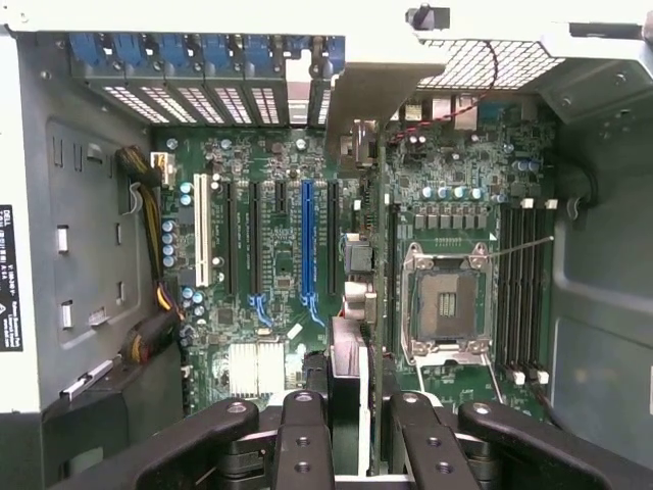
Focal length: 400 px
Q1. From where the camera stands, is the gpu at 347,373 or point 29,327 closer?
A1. The gpu at 347,373.

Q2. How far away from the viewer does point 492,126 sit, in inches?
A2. 12.8 inches.

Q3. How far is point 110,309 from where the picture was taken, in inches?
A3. 9.7 inches.

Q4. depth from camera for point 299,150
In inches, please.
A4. 12.5 inches.

